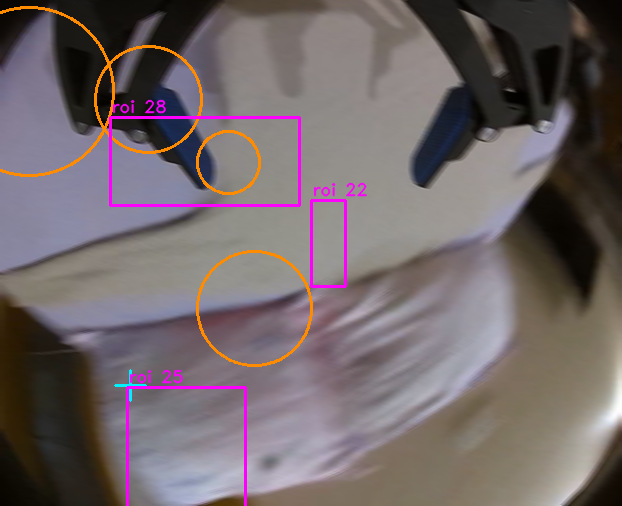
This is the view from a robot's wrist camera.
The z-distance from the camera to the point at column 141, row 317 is 316 millimetres.
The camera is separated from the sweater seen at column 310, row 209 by 248 millimetres.
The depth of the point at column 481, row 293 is 432 millimetres.
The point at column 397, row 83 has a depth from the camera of 154 millimetres.
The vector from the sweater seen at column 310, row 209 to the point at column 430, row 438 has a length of 602 millimetres.
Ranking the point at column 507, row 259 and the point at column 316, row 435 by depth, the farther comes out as the point at column 507, row 259.
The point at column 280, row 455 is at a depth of 286 millimetres.
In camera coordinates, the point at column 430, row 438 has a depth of 399 millimetres.
